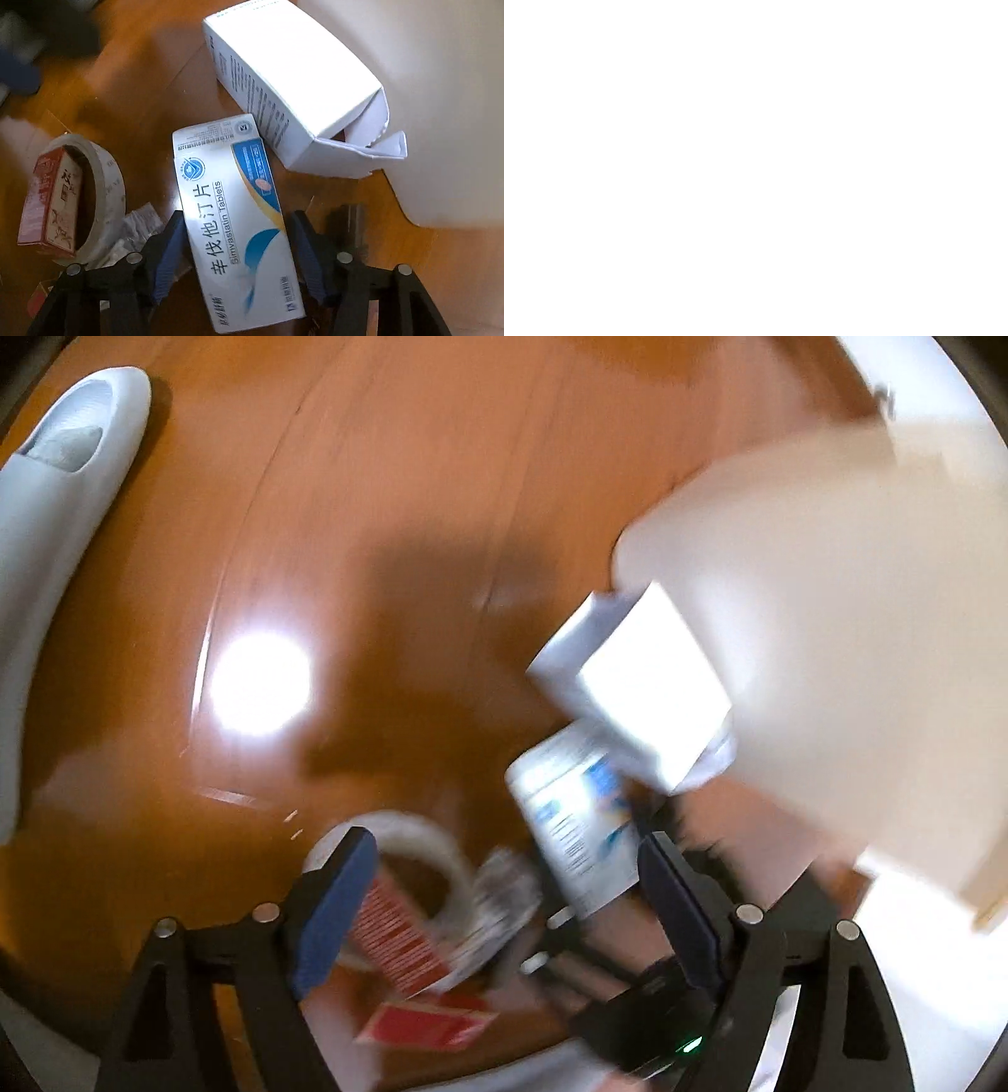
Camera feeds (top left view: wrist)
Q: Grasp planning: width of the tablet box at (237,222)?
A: 0.05 meters
